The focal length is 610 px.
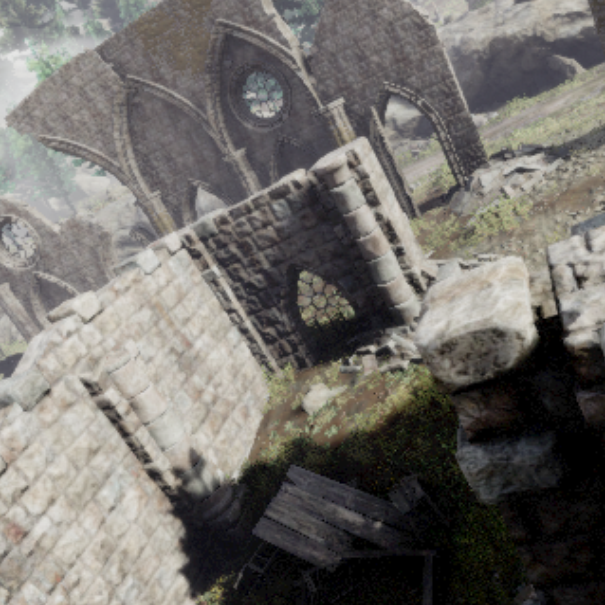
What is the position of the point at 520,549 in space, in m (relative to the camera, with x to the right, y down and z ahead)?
(1.55, 1.74, 4.12)

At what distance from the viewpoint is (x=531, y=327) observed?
3.30 meters

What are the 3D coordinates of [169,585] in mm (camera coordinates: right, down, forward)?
(-2425, 5282, 11476)

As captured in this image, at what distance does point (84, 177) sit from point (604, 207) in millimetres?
74109

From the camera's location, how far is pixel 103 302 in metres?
12.5

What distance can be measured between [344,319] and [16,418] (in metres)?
8.17

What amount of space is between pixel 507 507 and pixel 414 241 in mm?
11213

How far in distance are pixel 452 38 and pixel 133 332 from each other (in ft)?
86.1

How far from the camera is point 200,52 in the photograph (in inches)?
792

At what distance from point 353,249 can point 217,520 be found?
21.7 feet

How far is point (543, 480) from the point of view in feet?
12.2

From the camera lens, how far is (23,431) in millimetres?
10047

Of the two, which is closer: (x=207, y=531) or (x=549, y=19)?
(x=207, y=531)

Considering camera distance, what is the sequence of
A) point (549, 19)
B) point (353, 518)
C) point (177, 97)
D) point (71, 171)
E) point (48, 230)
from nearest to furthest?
point (353, 518)
point (177, 97)
point (48, 230)
point (549, 19)
point (71, 171)

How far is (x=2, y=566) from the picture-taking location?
9.05 metres

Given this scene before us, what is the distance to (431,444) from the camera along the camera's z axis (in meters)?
11.4

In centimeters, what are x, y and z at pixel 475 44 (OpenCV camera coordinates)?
(852, -1257, 2925)

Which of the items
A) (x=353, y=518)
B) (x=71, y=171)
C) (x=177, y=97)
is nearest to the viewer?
(x=353, y=518)

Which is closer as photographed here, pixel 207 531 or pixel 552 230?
pixel 207 531

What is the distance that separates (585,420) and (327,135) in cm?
1763

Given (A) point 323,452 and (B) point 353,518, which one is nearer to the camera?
(B) point 353,518

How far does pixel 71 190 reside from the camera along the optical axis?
71995mm

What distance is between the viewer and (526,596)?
7.49 metres
